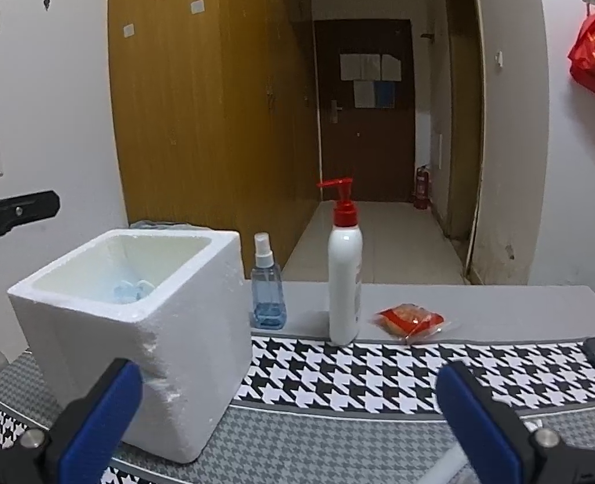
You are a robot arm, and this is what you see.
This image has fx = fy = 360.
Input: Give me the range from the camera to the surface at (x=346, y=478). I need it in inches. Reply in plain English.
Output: The z-distance from the camera to the surface at (x=346, y=478) is 9.9 inches.
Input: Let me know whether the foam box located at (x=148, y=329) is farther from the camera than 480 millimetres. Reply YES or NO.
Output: NO.
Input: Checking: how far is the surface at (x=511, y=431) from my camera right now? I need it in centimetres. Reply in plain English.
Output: The distance from the camera to the surface at (x=511, y=431) is 6.7 centimetres.
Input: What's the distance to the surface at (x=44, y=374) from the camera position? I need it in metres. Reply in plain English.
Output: The camera is separated from the surface at (x=44, y=374) by 0.275 metres.
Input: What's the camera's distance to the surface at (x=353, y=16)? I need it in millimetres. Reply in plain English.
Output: The surface at (x=353, y=16) lies at roughly 3256 millimetres from the camera.
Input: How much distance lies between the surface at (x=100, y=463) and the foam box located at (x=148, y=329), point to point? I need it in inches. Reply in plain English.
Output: The foam box located at (x=148, y=329) lies at a distance from the surface at (x=100, y=463) of about 5.9 inches.
